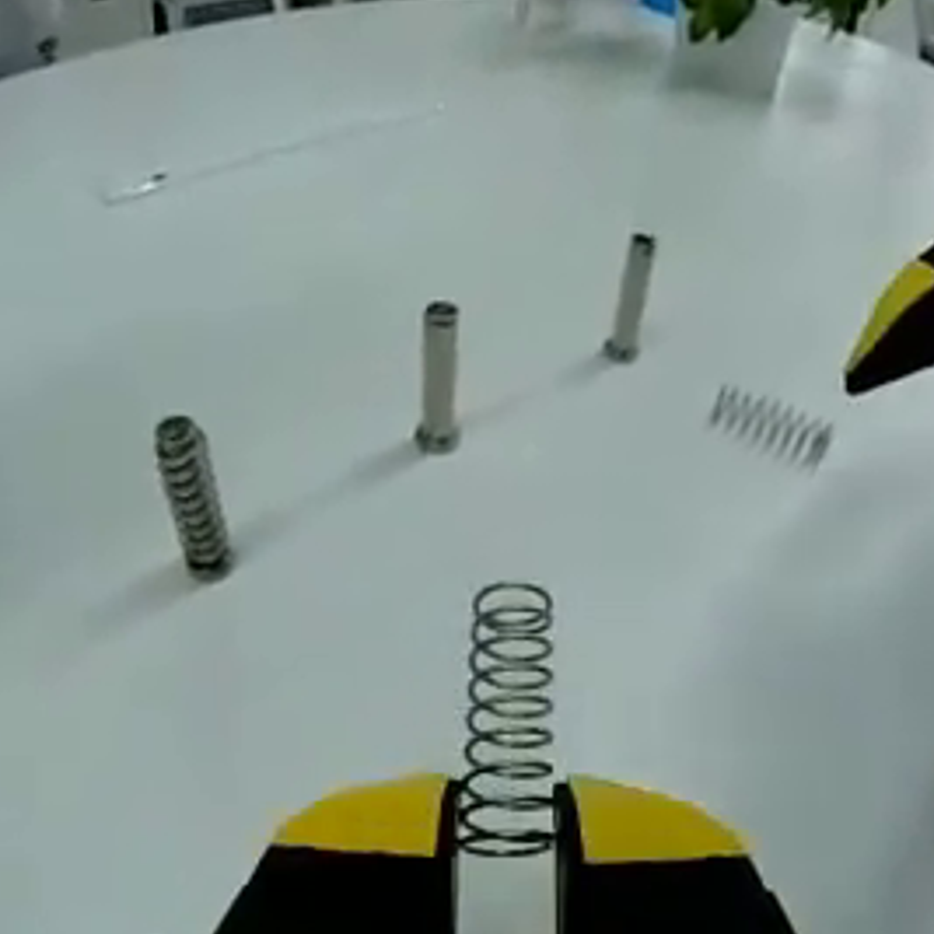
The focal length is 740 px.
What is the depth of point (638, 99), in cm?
69.0
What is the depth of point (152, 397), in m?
0.286
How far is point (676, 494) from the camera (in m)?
0.273
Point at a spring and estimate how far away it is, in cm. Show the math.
Pixel: (792, 435)
Edges: (714, 401), (827, 450)
Span in pixels = sqrt((827 - 714)^2 + (450 - 401)^2) = 123 px
Physical span: about 5.4 cm
Distance from the camera = focal length * physical span / span in pixels = 740 * 5.4 / 123 = 32.5 cm
